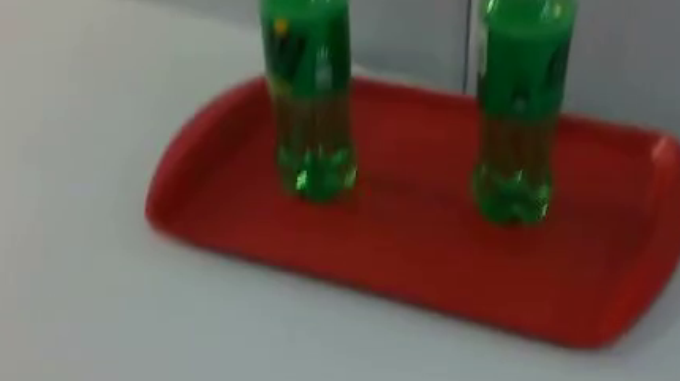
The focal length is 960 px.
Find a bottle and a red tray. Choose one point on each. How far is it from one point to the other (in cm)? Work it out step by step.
Bottle: at (530, 7), depth: about 59.5 cm
Red tray: at (570, 280), depth: about 65.1 cm
Difference in the image plane: about 17.5 cm
Depth difference = 65.1 - 59.5 = 5.6 cm
Straight-line distance = sqrt(difference in the image plane^2 + depth difference^2) = sqrt(17.5^2 + 5.6^2) = 18.4 cm
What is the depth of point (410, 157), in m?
0.772
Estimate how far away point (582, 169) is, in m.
0.752
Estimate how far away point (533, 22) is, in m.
0.598
